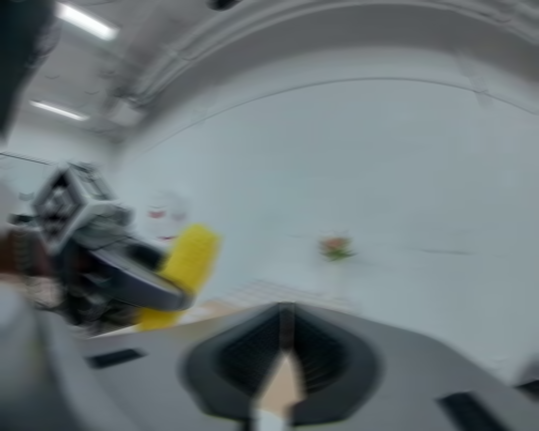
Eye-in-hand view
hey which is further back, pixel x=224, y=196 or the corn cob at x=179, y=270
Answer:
pixel x=224, y=196
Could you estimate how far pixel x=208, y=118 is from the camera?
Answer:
149.3 cm
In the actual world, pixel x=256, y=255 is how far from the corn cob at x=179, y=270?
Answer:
94.7 cm
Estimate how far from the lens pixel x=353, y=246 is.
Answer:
78.3 cm
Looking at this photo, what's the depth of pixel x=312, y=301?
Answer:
73.1 cm
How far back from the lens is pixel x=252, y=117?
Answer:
120.2 cm
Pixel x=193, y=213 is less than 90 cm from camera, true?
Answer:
no
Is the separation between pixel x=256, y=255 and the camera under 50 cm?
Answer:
no
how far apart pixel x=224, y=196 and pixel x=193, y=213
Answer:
40.9 cm
